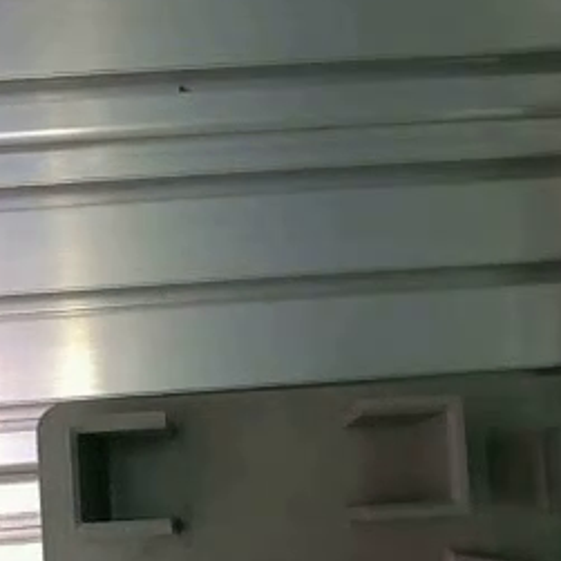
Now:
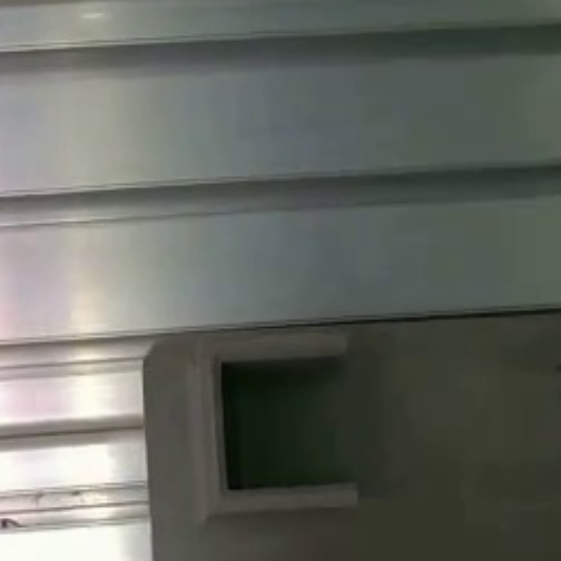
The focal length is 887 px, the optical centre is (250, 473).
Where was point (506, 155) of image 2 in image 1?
[312, 266]
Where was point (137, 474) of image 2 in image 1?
[34, 506]
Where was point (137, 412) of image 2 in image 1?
[33, 460]
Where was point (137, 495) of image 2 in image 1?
[34, 521]
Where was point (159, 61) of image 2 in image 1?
[52, 197]
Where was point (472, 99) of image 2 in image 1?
[287, 224]
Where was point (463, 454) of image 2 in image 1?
[274, 492]
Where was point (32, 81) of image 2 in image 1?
out of view
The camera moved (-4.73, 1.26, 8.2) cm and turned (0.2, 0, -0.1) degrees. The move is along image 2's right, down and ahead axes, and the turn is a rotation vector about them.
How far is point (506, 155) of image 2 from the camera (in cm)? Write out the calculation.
In image 1: (312, 266)
Lens distortion: small
Without the rotation = (312, 266) rotated by (-0.2, 0, 0.1) degrees = (312, 269)
Disparity in x = 312 - 506 = -194 px
Pixels from centre = 312 - 250 = 62 px
Depth = (focal length × move right - pixels from centre × move ahead) / disparity = (887 × (-4.73) - 62 × 8.2) / (-194) = (-4195.51 - 508.4) / (-194) = -4703.91 / (-194) = 24.2 cm
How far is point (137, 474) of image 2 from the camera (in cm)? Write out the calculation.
In image 1: (34, 506)
Lens distortion: small
Without the rotation = (34, 506) rotated by (-0.2, 0, 0.1) degrees = (34, 509)
Disparity in x = 34 - 137 = -103 px
Pixels from centre = 34 - 250 = -216 px
Depth = (focal length × move right - pixels from centre × move ahead) / disparity = (887 × (-4.73) - (-216) × 8.2) / (-103) = (-4195.51 - (-1771.2)) / (-103) = -2424.31 / (-103) = 23.5 cm
